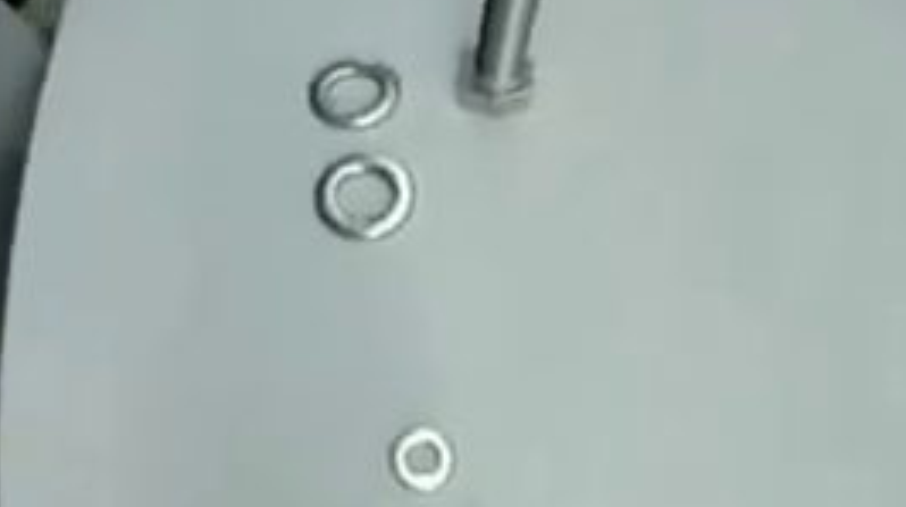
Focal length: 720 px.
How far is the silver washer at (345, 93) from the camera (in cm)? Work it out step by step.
Actual span ≈ 3.6 cm
Opposite edges: (311, 93), (400, 93)
Apparent span = 400 − 311 = 89 px
Depth = focal length × actual span ÷ apparent span = 720 × 3.6 ÷ 89 = 29.1 cm
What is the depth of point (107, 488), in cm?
21.6
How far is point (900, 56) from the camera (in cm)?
31.7
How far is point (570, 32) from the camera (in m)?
0.297
